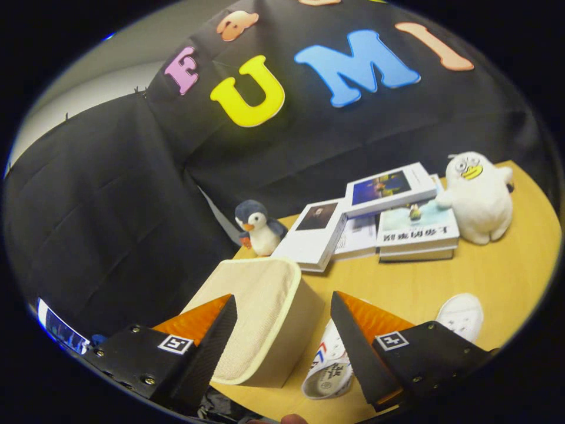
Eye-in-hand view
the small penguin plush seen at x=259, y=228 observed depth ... 57.5 centimeters
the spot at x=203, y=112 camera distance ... 73.0 centimeters
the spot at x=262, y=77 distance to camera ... 54.4 centimeters
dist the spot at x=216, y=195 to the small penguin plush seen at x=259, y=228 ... 55.6 centimeters
